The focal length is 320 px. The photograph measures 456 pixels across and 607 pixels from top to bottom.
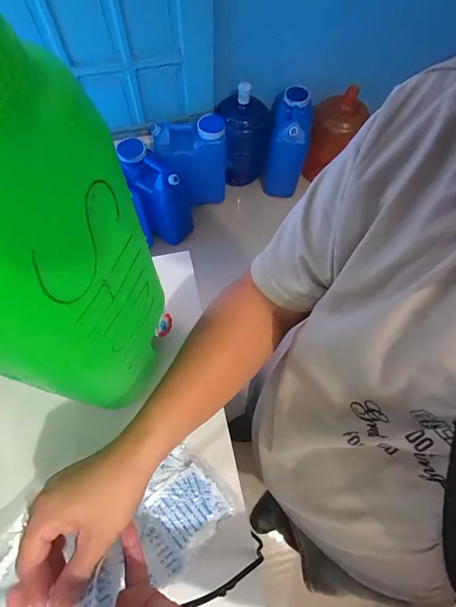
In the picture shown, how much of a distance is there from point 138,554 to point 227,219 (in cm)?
161.0

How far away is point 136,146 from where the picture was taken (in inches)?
51.15

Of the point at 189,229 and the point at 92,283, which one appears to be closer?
the point at 92,283

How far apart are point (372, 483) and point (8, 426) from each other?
1.471 feet

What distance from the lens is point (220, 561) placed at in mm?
387

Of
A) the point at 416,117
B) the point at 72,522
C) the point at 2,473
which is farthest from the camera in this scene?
the point at 2,473

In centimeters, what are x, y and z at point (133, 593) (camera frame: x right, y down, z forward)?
(-8.5, 26.1, 28.8)

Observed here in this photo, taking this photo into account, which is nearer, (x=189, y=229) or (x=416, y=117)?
(x=416, y=117)

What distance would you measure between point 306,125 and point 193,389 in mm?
1468

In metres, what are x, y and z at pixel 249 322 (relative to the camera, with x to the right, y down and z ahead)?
(0.024, 0.021, 0.363)

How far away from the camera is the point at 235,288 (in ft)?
1.19

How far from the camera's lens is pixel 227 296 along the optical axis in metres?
0.36

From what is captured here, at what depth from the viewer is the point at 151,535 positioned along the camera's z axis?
379 millimetres

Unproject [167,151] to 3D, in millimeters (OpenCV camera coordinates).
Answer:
(-248, -623, 1314)

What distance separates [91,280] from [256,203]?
65.76 inches

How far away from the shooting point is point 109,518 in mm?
272

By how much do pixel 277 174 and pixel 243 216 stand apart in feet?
0.91

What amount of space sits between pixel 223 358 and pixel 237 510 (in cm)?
21.0

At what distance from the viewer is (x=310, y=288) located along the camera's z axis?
305 mm

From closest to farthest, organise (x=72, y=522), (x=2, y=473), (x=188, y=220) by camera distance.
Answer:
(x=72, y=522)
(x=2, y=473)
(x=188, y=220)

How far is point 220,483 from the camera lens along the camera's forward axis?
1.383 ft

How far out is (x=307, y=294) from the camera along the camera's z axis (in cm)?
31.1

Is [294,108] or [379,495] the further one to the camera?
[294,108]
